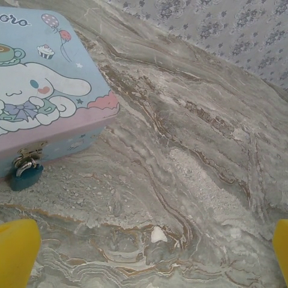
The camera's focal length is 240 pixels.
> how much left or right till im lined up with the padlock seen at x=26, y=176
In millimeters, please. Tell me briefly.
For the padlock seen at x=26, y=176: 108 millimetres to the left.
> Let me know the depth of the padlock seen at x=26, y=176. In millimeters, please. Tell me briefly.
Somewhere near 197 millimetres.
